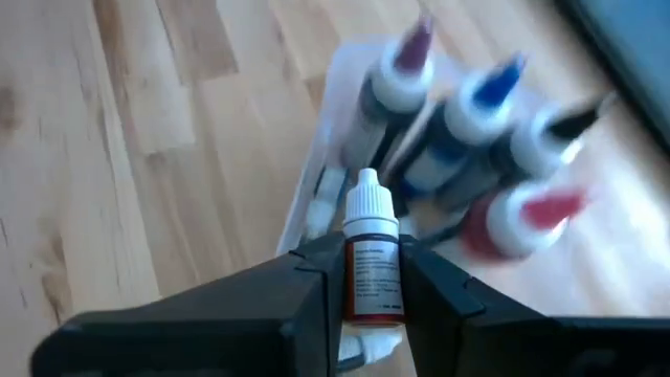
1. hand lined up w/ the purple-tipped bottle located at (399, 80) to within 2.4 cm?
No
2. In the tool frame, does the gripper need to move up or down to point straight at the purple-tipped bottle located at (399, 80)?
To aim directly at the purple-tipped bottle located at (399, 80), the end effector must shift, in its own frame, up.
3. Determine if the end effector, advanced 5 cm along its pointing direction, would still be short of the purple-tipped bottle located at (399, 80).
Yes
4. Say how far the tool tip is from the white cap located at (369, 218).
Around 0.015 m to the white cap located at (369, 218).
